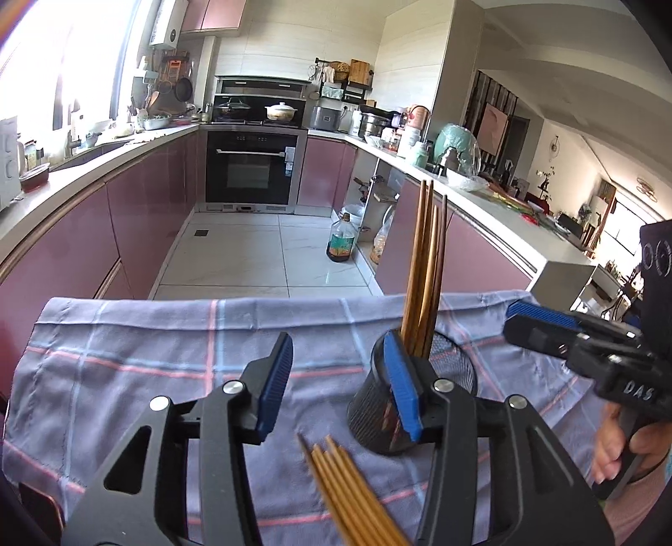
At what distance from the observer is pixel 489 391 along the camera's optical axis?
268 millimetres

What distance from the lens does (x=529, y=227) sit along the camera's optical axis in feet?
2.487

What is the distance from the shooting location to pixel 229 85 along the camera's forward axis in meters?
1.826

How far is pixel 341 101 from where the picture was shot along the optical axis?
222.4 cm

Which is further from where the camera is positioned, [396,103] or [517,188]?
[517,188]

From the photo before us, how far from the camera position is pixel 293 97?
81.22 inches

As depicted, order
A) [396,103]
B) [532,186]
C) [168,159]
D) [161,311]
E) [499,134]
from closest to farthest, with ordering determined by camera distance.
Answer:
[161,311]
[168,159]
[396,103]
[499,134]
[532,186]

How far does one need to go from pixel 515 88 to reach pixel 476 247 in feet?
12.000

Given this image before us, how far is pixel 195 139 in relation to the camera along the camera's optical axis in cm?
165.6

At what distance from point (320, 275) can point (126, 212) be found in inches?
47.29

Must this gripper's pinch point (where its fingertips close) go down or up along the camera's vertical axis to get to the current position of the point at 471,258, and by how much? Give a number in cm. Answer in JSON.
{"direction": "up", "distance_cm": 7.9}

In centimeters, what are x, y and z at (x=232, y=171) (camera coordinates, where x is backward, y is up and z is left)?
(-194.3, 85.0, 89.5)

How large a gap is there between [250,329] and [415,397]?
9.68 inches

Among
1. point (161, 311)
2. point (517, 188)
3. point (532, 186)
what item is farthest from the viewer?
point (532, 186)

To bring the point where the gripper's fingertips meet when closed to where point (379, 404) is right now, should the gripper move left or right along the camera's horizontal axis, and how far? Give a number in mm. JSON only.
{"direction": "right", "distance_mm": 31}

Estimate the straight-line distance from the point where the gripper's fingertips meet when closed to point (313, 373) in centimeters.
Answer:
14.9

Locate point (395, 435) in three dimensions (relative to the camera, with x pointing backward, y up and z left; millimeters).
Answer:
(-172, -130, -45)

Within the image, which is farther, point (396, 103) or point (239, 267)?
point (396, 103)

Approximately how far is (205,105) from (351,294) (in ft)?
7.280

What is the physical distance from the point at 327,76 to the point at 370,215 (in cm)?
159.2

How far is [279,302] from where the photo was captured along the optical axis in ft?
1.061

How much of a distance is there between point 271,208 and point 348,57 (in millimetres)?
1785

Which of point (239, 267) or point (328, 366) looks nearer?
point (328, 366)

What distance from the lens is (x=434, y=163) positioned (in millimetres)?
1423

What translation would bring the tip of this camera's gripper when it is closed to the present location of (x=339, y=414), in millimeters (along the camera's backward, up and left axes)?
(-94, -105, -2)

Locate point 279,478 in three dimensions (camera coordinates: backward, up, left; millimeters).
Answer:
(-159, -171, 49)

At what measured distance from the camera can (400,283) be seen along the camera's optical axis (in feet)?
4.209
